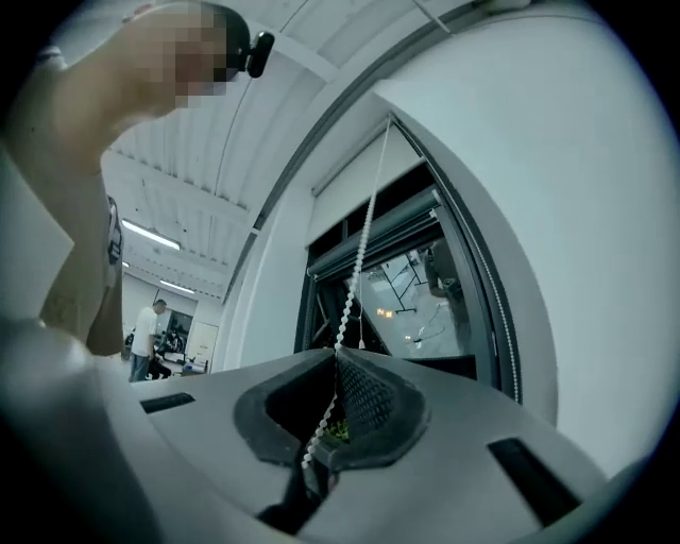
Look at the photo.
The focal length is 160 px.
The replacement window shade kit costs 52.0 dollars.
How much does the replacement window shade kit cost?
52.0 dollars
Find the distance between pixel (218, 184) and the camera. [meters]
1.44
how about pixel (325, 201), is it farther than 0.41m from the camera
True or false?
True
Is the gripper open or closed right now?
It looks closed, with the tips of its jaws pinched together.
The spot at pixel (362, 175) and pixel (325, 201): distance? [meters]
0.33
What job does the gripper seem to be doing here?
It seems to be working the beaded pull chain of a window blind.
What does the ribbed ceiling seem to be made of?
It seems to be made of corrugated metal panels painted white.
